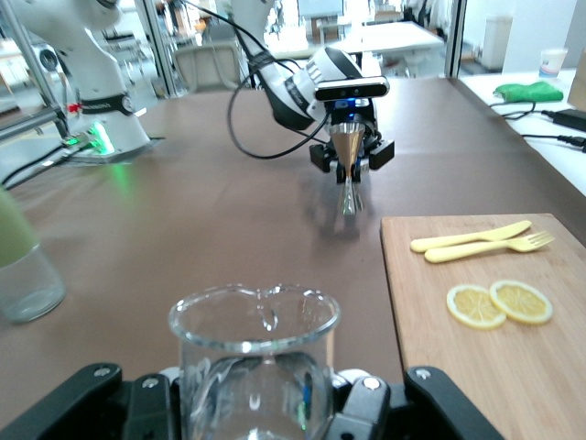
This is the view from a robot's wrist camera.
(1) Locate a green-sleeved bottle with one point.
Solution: (x=23, y=265)
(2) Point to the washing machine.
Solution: This photo doesn't show any washing machine.
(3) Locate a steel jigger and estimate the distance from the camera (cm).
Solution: (x=348, y=170), 50.4 centimetres
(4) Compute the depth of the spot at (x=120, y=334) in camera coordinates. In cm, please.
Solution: 40.9 centimetres.
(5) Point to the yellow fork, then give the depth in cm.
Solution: (x=490, y=248), 43.4 centimetres
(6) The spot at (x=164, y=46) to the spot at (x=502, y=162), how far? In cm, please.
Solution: 139.1 centimetres.
